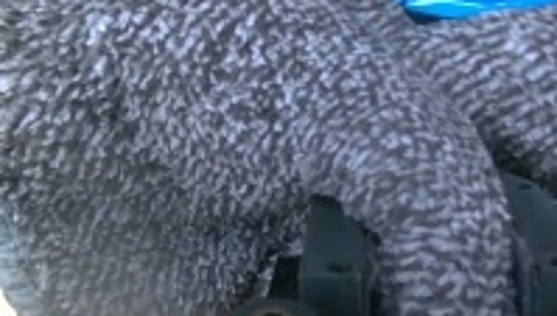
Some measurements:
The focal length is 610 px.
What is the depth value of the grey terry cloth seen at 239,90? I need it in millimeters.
Measured from the camera, the grey terry cloth seen at 239,90 is 84 mm away.

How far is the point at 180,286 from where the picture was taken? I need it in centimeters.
Seen from the camera, the point at 180,286 lies at a depth of 9.5 cm.

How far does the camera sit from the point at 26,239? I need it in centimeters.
In this image, the depth of the point at 26,239 is roughly 9.0 cm.

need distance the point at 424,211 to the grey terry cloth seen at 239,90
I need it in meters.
The estimated distance from the grey terry cloth seen at 239,90 to the point at 424,211 is 0.030 m.

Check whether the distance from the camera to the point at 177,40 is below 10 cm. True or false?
true

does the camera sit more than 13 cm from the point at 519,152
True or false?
false

